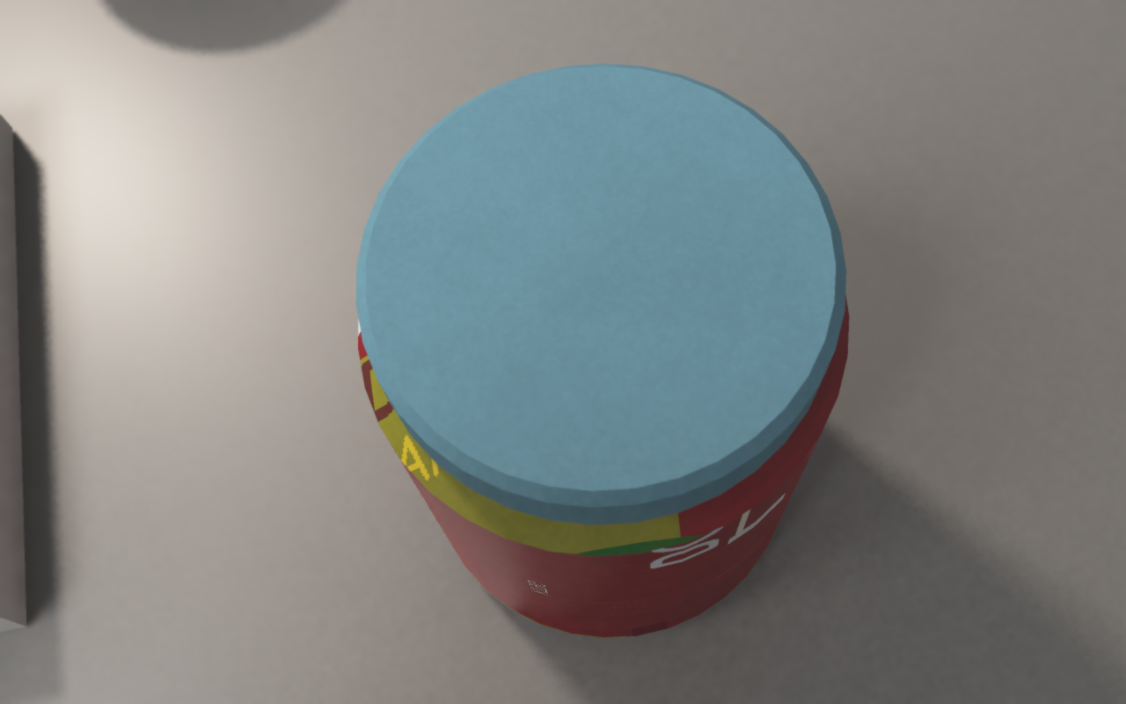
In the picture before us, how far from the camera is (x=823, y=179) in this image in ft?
1.06

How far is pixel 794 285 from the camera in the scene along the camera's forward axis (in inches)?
7.46

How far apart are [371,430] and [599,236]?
0.13 m

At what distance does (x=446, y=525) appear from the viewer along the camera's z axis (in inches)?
9.02

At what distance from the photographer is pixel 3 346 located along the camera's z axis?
307mm

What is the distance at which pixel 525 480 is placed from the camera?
18.0 centimetres

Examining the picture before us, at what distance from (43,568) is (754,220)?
202 millimetres

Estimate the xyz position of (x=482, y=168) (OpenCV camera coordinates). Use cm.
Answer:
(-1.4, -3.1, 20.0)

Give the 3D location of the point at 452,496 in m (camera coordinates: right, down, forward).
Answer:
(-0.018, 0.024, 0.199)

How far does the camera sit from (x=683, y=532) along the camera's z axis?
0.638 feet

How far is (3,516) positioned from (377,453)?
9.0 centimetres

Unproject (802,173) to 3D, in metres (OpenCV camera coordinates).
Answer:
(0.040, -0.029, 0.197)

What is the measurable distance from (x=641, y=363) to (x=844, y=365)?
0.04 meters

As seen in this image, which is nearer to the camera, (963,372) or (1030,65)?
(963,372)

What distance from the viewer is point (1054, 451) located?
29.3 centimetres

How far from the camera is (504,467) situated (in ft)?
0.59

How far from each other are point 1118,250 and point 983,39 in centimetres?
7.2

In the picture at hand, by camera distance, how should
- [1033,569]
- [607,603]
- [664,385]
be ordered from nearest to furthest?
[664,385]
[607,603]
[1033,569]

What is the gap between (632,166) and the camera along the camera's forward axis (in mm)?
199

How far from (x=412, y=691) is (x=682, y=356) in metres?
0.13

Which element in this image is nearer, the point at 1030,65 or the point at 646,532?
the point at 646,532

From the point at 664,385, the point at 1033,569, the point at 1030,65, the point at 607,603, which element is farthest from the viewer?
the point at 1030,65
